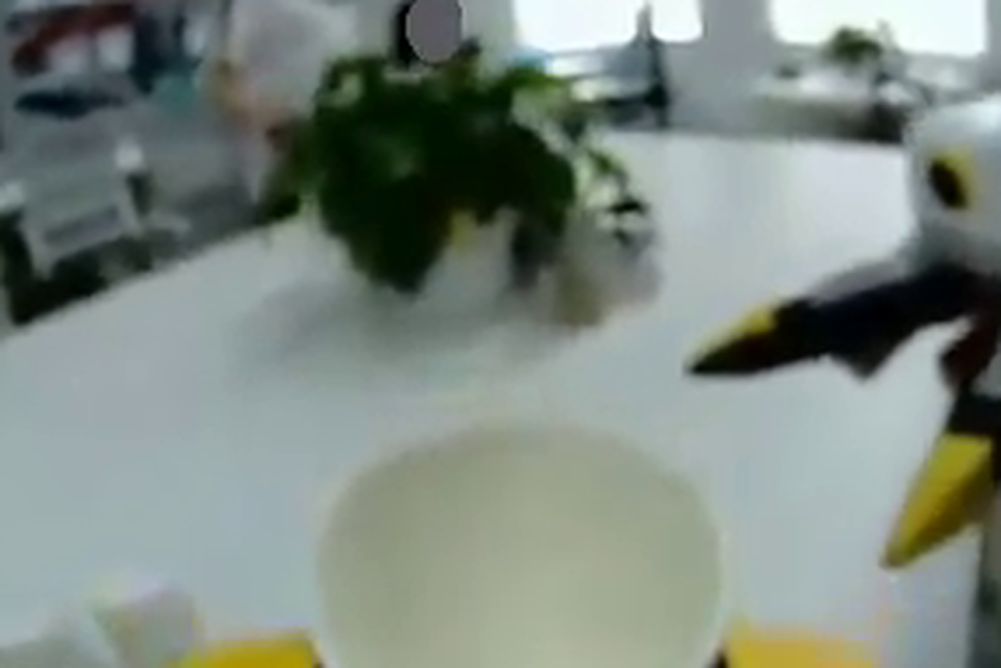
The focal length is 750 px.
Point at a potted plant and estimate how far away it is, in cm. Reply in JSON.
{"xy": [467, 159], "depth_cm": 70.8}
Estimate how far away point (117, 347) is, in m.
0.858
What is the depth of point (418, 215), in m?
0.729
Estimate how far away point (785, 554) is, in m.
0.425
